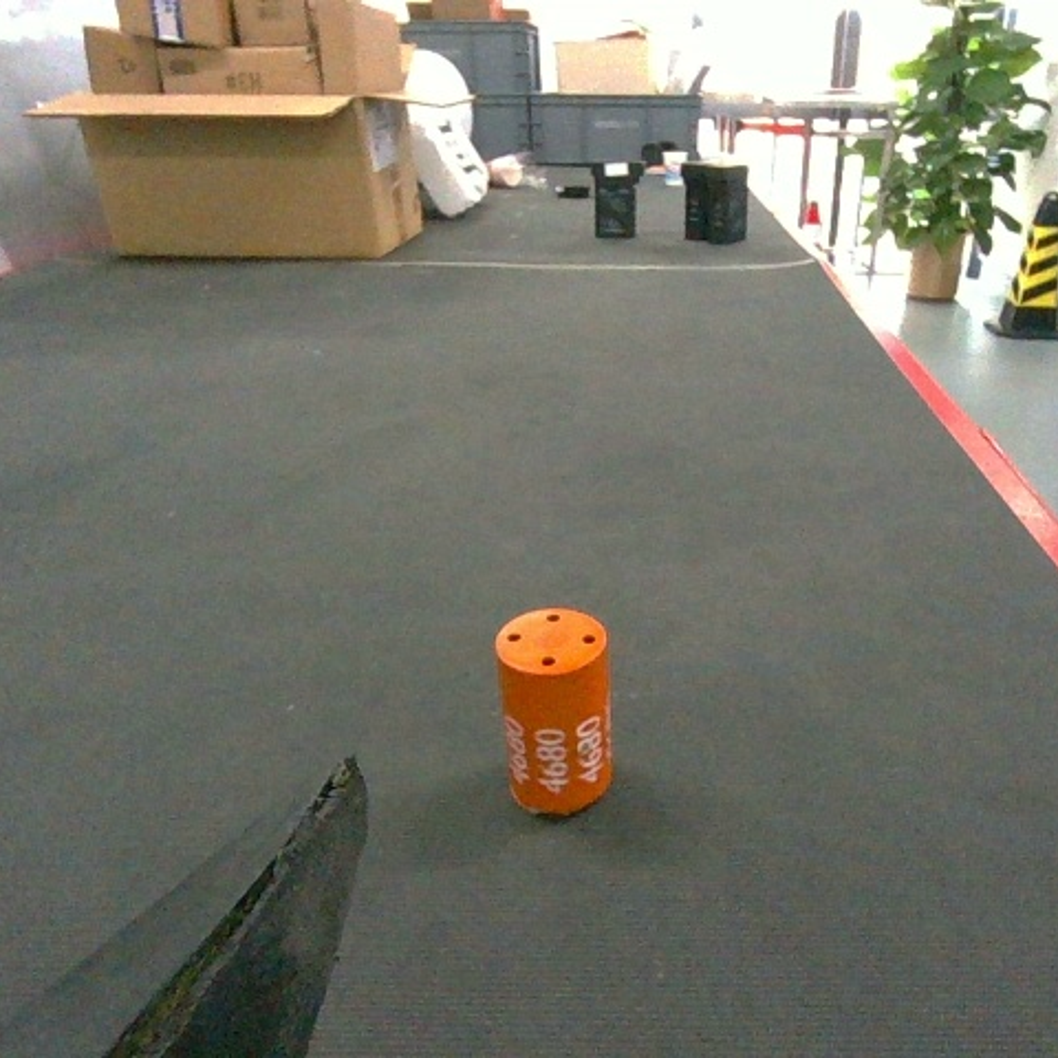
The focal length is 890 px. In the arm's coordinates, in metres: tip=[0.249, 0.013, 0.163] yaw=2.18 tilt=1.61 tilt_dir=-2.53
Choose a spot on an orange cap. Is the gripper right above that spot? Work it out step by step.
Orange cap: pixel (556, 715)
Going straight down, the gripper lands: below the image
Error right in the image ≈ -0.045 m
Error up in the image ≈ 0.197 m
Image right, in the arm's axes = (cos(yaw), sin(yaw)) = (cos(2.18), sin(2.18)) = (-0.572, 0.820)
Image up, in the arm's axes = (-sin(yaw), cos(yaw)) = (-0.820, -0.572)
Move = error right × image right + error up × image up = -0.045 × (-0.572, 0.820) + 0.197 × (-0.820, -0.572) = (-0.136, -0.150) m
New position = tip + move = (0.249, 0.013) + (-0.136, -0.150) = (0.113, -0.137) m
Distance to move = √((-0.136)² + (-0.150)²) = 0.202 m
Lined up (within 0.02 m)? 0.202 ≥ 0.02, so no
